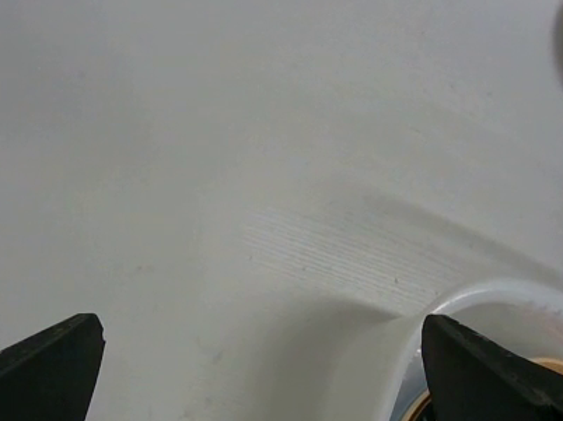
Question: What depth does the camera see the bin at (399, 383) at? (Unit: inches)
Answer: About 12.9 in

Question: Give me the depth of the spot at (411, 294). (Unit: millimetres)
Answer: About 497 mm

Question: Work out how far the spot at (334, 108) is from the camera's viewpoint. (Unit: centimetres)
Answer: About 51.2 cm

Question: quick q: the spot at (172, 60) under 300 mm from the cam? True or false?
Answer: False

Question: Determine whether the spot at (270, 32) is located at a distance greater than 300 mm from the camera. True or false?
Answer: True

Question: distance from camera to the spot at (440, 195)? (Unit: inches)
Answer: About 20.7 in

